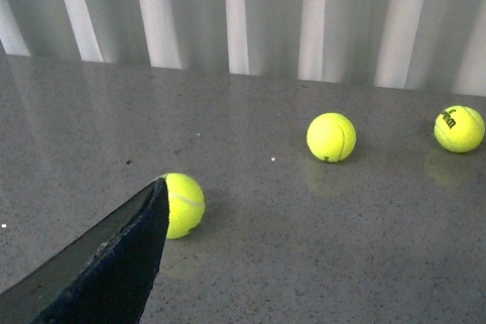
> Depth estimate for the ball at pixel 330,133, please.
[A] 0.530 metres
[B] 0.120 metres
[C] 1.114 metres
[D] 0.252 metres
[A]
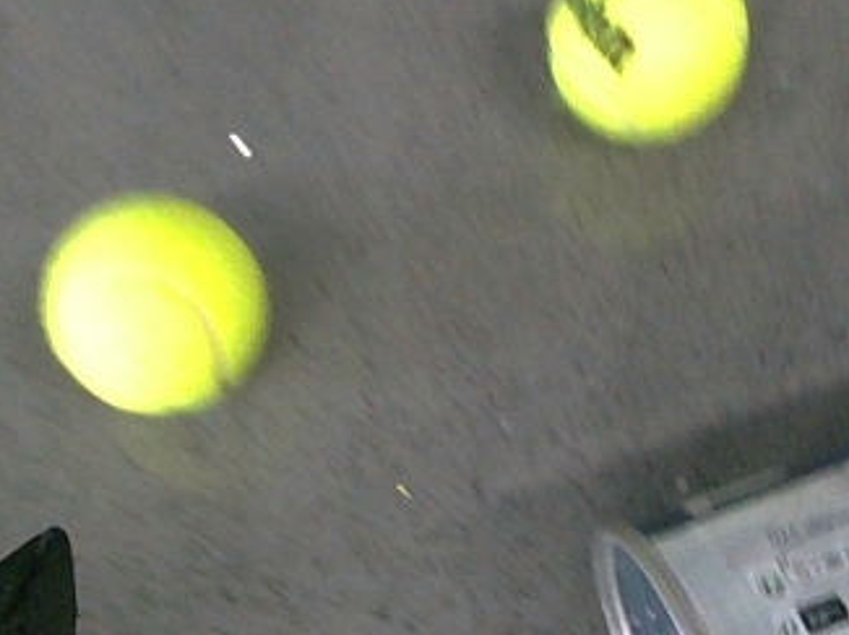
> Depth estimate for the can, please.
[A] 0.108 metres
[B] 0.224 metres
[B]
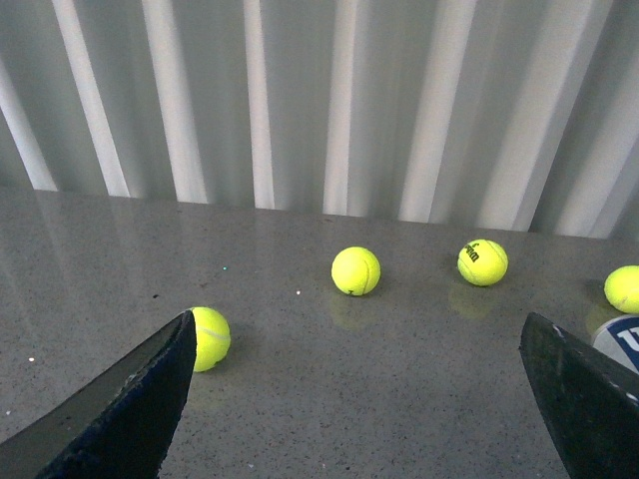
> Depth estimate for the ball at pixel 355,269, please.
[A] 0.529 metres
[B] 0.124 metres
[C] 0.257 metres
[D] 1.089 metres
[A]
